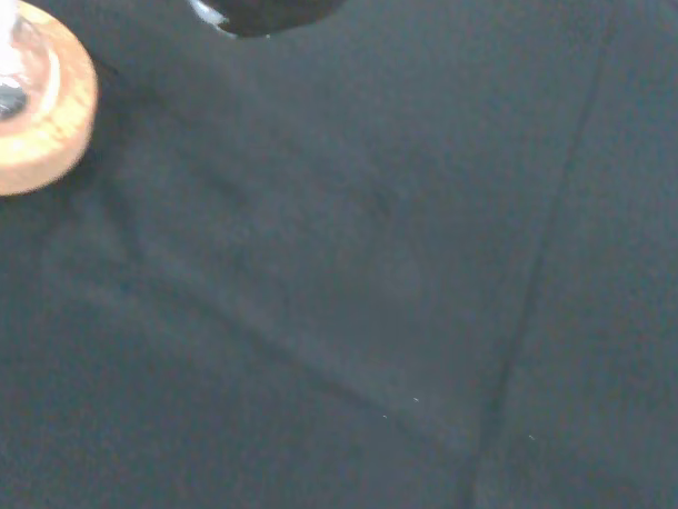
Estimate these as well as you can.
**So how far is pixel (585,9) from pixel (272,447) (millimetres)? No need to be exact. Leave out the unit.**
382

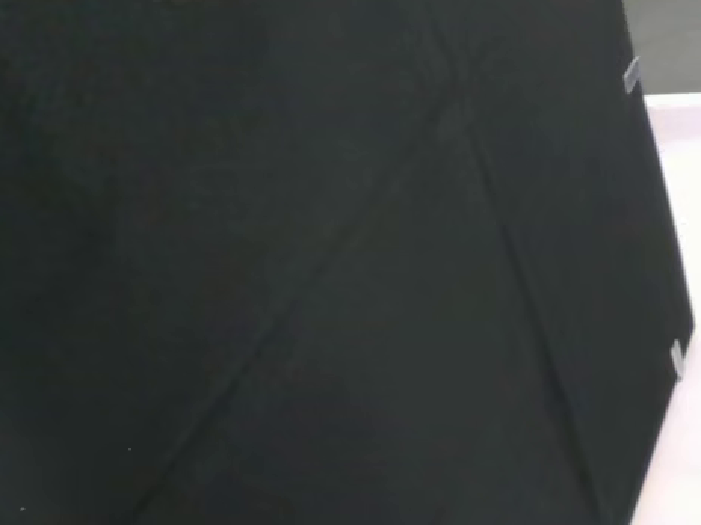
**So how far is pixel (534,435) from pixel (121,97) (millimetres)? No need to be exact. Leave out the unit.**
451

